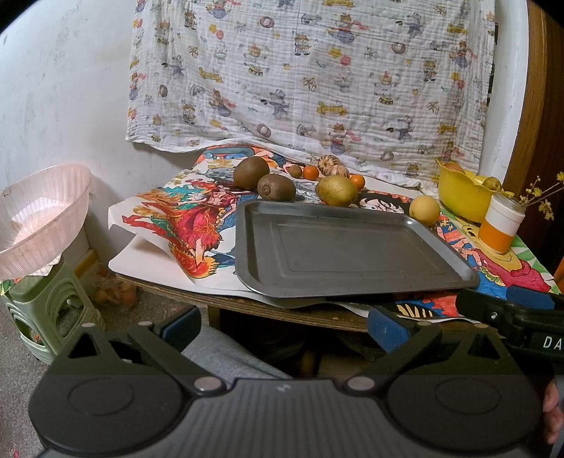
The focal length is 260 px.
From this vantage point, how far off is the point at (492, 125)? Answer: 0.503 m
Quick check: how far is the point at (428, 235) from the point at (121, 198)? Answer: 0.915 m
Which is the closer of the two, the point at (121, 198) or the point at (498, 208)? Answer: the point at (498, 208)
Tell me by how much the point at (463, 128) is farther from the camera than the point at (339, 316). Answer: 0.292 m
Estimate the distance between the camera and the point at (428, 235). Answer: 0.375 m
